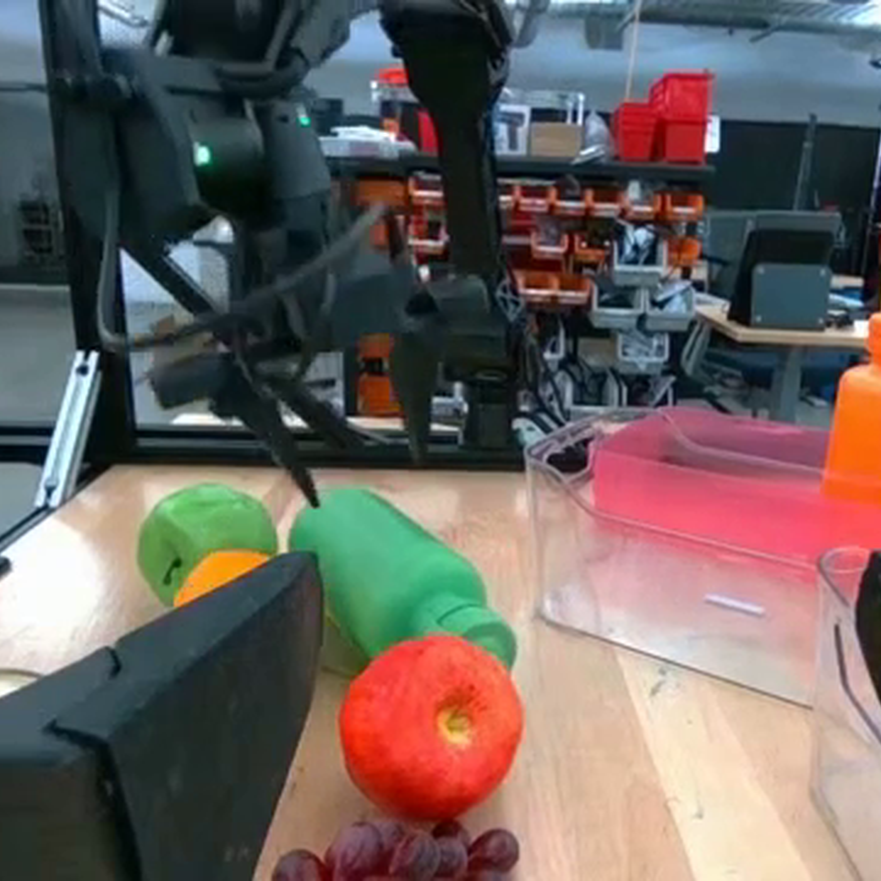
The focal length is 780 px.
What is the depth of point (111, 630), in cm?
46.3
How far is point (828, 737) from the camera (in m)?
0.35
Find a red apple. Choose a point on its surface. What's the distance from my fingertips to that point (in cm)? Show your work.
Where the fingertips would meet: pixel (589, 575), depth ≈ 10.9 cm
Red apple: pixel (434, 708), depth ≈ 30.5 cm
Ahead = object depth − fingertip depth = 30.5 − 10.9 = 19.6 cm
Right of the fingertips ≈ -4.1 cm
Down from the fingertips ≈ 8.6 cm
Straight-line distance = √(ahead² + right² + down²) = √(19.6² + (-4.1)² + 8.6²) = 21.8 cm
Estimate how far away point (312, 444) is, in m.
0.77
